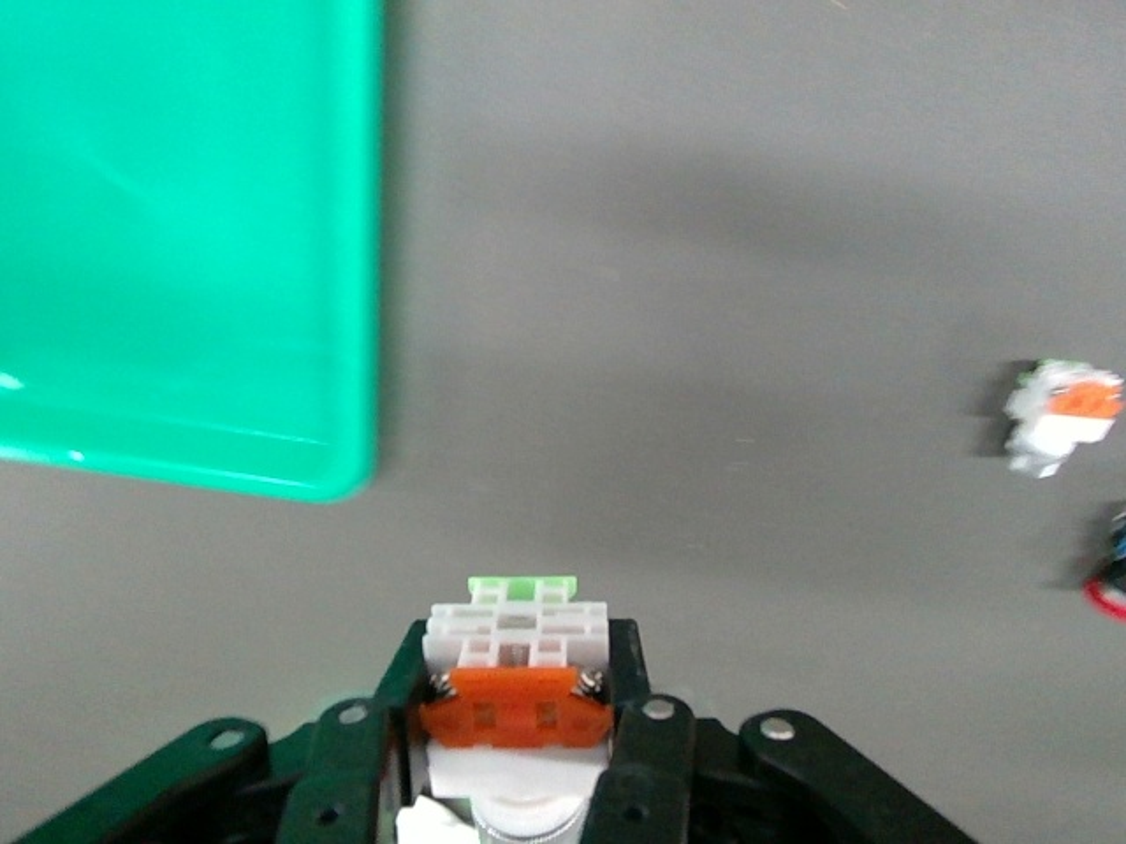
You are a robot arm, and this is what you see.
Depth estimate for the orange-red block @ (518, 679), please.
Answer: about 4.9 in
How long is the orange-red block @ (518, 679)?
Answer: about 1.4 in
